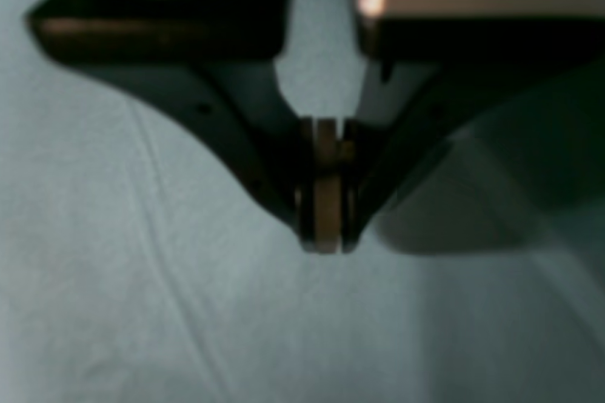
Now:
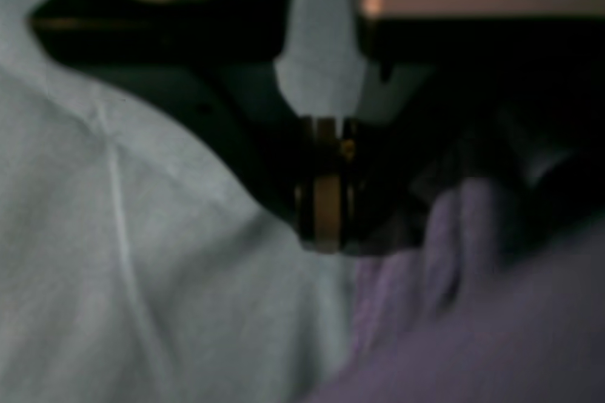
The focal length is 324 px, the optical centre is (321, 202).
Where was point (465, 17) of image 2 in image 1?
on the gripper
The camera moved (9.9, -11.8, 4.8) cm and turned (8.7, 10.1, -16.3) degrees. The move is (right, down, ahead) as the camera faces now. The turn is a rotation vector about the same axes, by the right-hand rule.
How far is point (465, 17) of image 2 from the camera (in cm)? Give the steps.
Match in image 1: it moves with the camera, so can't triangulate
Depth ~ 3.5 cm
